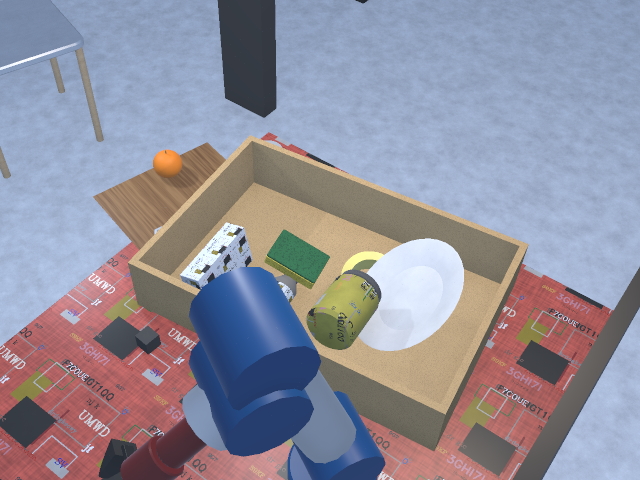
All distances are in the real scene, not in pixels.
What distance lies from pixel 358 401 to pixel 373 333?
0.388ft

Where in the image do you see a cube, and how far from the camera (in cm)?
(148, 340), 132.8 cm

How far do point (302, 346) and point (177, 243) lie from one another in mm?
711

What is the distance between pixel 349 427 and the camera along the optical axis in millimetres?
1061

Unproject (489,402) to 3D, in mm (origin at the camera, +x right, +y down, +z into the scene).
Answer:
(290, 278, 1300)

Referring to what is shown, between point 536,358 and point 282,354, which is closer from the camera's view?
point 282,354

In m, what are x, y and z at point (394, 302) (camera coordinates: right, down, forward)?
(0.129, 0.108, 1.318)

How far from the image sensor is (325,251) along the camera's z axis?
1516 mm

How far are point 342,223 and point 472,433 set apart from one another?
0.514m

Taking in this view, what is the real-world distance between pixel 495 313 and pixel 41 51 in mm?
2012

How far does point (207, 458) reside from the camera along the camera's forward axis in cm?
121.6

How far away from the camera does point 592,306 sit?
1.447 meters

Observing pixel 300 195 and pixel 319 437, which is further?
pixel 300 195

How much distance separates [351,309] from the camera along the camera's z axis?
1.229m

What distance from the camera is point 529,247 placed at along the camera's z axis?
2.717 meters

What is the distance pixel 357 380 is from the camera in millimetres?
1208

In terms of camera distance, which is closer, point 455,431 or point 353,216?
point 455,431

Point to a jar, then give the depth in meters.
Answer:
(344,309), 1.223 meters

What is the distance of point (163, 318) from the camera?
1.398 meters
